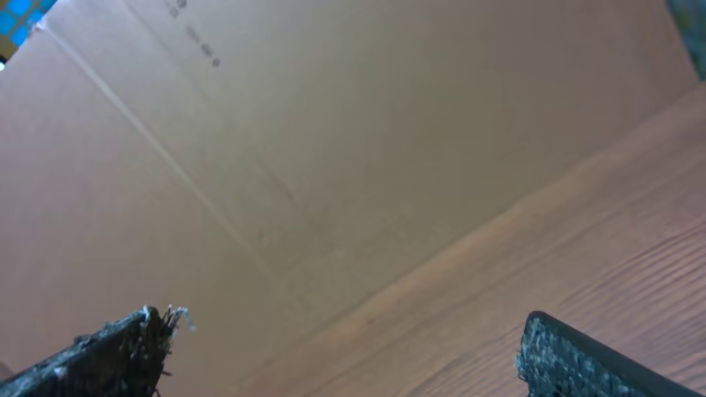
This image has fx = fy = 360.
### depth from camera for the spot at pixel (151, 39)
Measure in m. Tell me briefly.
From the lens, the spot at pixel (151, 39) is about 0.611 m away.

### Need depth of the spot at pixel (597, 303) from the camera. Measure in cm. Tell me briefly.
The depth of the spot at pixel (597, 303) is 38.1 cm.

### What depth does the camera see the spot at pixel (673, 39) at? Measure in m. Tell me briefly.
In camera coordinates, the spot at pixel (673, 39) has a depth of 0.565 m.

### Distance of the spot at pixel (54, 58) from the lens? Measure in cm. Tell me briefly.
The spot at pixel (54, 58) sits 62.9 cm from the camera.

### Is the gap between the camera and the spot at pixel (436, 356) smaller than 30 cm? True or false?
False

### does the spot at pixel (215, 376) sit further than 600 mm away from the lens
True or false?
True

